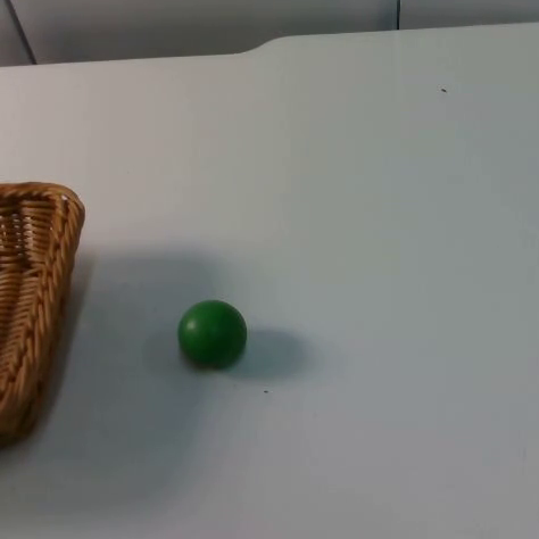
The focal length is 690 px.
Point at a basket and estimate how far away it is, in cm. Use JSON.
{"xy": [41, 215], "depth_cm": 49.1}
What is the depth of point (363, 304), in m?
0.503
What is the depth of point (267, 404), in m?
0.450
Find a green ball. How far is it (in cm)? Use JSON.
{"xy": [210, 331], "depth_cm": 44.3}
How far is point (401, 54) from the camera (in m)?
0.723
